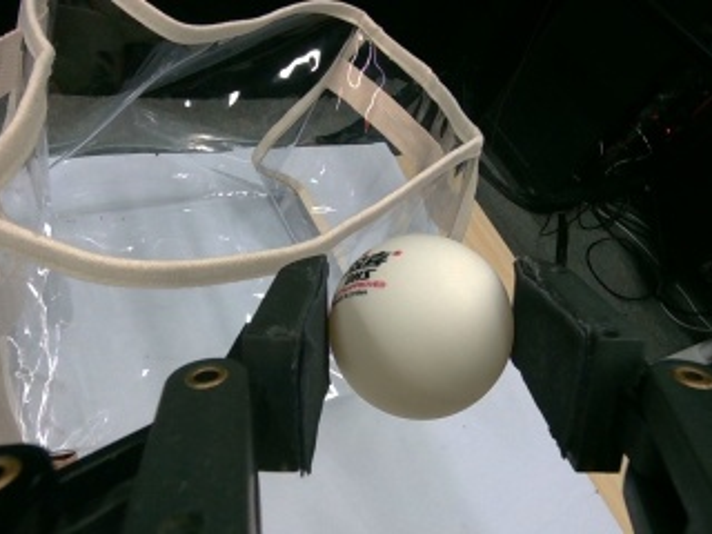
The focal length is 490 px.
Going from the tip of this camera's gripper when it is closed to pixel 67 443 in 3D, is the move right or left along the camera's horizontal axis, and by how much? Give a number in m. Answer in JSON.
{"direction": "left", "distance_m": 0.184}

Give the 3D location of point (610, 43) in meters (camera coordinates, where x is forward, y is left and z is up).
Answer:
(1.231, -0.672, 0.590)

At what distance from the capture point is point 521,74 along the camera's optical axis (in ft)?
4.723

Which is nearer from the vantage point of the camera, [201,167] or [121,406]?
[121,406]

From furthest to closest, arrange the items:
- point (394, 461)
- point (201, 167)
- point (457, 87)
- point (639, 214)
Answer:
point (639, 214), point (457, 87), point (201, 167), point (394, 461)

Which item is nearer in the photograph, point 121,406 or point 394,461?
point 121,406

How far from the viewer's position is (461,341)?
7.8 centimetres

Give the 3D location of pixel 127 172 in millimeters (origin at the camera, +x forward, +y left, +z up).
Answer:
(417, 192, 80)

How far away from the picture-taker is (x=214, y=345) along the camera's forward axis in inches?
13.90

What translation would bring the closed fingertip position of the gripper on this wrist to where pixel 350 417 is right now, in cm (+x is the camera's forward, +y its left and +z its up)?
(23.9, 1.9, -10.2)

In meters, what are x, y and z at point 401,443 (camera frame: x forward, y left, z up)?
(0.349, -0.033, -0.128)

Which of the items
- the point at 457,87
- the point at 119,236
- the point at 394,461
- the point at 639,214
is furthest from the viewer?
the point at 639,214

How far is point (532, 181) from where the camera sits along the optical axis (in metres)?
1.601

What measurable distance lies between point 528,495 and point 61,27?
0.426 metres

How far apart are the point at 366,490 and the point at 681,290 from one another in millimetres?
1664

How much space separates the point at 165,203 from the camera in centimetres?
41.2

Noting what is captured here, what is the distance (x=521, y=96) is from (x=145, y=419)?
58.20 inches

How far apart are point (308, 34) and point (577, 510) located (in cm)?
41.2

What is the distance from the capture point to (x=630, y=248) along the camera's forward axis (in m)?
1.668

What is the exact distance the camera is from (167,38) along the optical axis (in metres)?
0.254

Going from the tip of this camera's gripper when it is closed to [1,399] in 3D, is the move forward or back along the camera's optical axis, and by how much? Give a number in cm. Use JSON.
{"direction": "forward", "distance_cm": 7.1}

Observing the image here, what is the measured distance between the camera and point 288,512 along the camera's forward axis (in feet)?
0.991

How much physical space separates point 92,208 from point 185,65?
0.161m

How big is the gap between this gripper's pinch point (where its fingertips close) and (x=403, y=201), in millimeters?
89

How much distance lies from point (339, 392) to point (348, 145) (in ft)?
0.933

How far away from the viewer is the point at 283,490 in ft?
1.013

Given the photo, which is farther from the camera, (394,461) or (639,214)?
(639,214)
